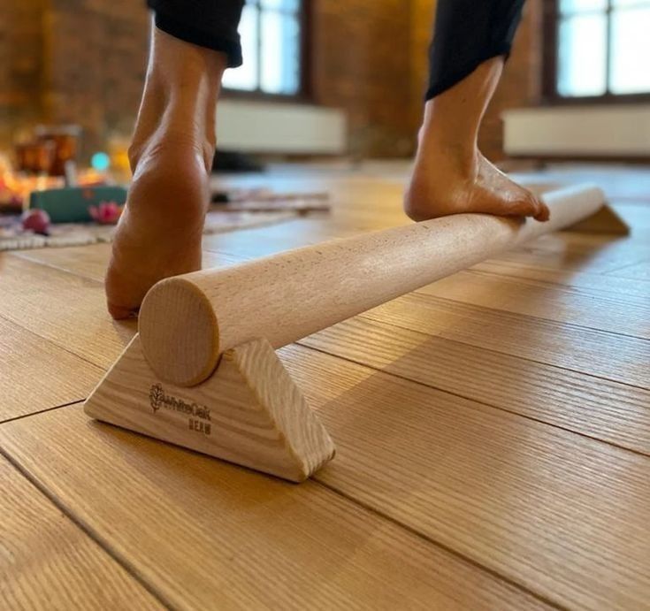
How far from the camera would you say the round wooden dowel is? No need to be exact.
Maybe 1.8 metres.
